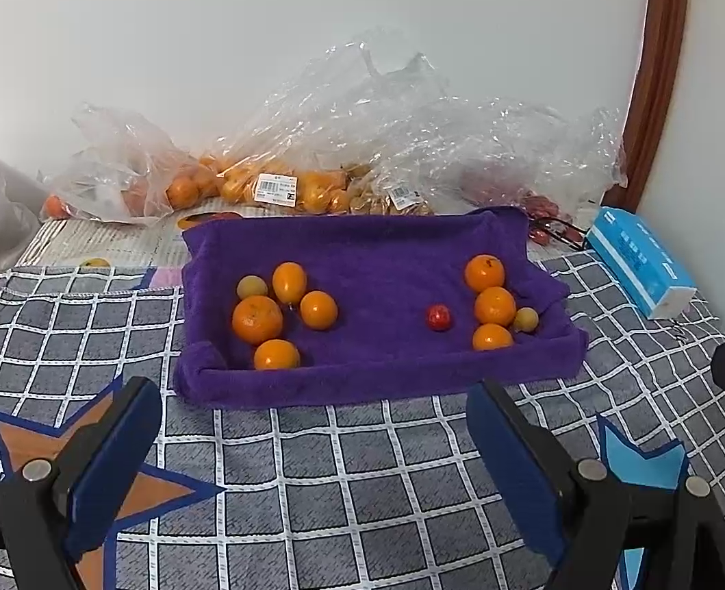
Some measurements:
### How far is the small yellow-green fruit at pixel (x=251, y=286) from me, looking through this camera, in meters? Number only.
0.364

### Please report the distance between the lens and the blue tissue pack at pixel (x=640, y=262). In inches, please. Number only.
17.1

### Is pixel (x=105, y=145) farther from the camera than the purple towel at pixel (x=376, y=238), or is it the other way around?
purple towel at pixel (x=376, y=238)

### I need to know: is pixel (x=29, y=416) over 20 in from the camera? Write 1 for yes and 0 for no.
0

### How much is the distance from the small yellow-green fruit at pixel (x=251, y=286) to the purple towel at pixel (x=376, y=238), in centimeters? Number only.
16.5

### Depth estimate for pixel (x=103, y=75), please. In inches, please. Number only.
17.4

